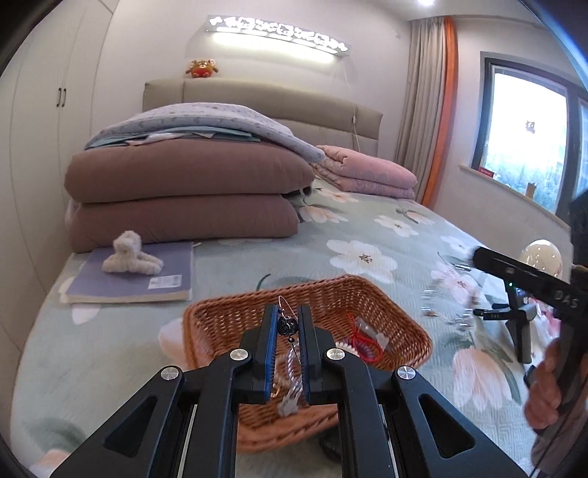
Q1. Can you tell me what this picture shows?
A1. A robot gripper holds a piece of jewelry over a woven container on a floral-sheeted bed, with folded bedding and a window in the background.

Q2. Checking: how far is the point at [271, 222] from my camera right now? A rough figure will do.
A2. I'd estimate 22 in.

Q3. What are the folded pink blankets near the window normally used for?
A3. Keeping warm in bed

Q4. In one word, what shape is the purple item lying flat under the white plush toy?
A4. Rectangular

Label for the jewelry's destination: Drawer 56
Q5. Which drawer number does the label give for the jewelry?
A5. Drawer 56

